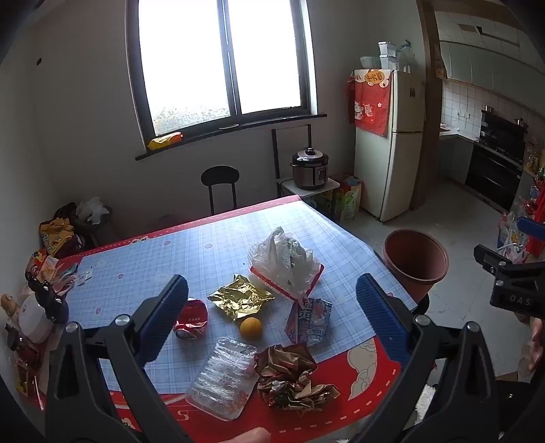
If something struck the fridge at <385, 162> on its left as seen in the photo, would the fridge at <385, 162> move toward the edge or the middle of the frame?
=> the edge
Splitting the image down the middle and listing items per half, on which half's list, right or left, does the fridge at <385, 162> not appear?
=> left
Placing a thin print of this photo face down on a lightbox and looking down through the paper, which side would the bucket at <415, 257> appear on: right or left?
=> left
